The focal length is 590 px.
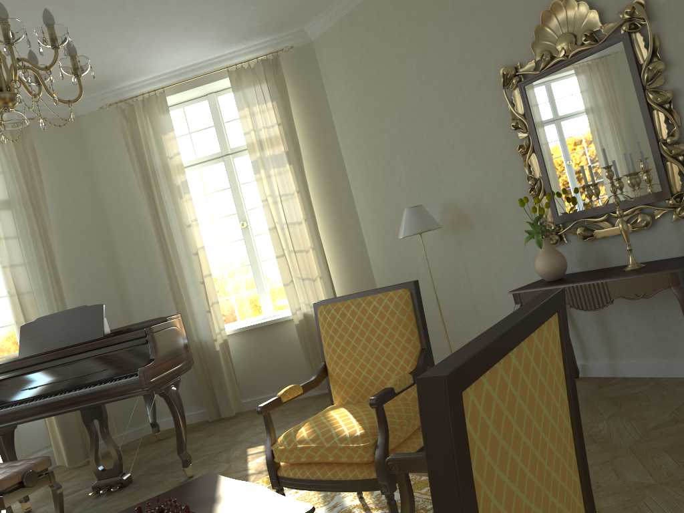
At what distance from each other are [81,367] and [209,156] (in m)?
2.91

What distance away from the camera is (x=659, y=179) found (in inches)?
142

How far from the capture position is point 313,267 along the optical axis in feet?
19.3

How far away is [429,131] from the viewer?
504 centimetres

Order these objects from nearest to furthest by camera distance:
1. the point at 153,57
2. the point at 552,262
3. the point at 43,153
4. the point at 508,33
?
the point at 552,262, the point at 508,33, the point at 153,57, the point at 43,153

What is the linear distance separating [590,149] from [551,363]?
3076 mm

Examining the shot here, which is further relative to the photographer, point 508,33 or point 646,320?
point 508,33

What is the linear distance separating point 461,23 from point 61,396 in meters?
4.04

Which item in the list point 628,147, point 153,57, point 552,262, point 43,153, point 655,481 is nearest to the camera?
point 655,481

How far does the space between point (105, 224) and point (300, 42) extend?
9.25 feet

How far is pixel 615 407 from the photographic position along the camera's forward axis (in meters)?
3.57

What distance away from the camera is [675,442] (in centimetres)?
289

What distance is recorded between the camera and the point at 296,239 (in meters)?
5.91

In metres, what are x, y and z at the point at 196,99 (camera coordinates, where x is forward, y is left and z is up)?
(6.50, 1.60, 1.73)

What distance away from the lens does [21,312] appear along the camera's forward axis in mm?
5562

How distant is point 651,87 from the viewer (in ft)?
11.7

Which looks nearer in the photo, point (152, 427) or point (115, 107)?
point (152, 427)

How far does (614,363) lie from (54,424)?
4936 millimetres

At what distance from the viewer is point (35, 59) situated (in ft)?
8.75

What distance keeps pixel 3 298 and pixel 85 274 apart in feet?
2.54

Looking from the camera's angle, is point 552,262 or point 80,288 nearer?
point 552,262

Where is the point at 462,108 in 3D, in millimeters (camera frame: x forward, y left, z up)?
(4722, -961, 1179)

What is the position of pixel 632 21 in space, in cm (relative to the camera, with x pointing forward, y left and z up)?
(358, -176, 142)
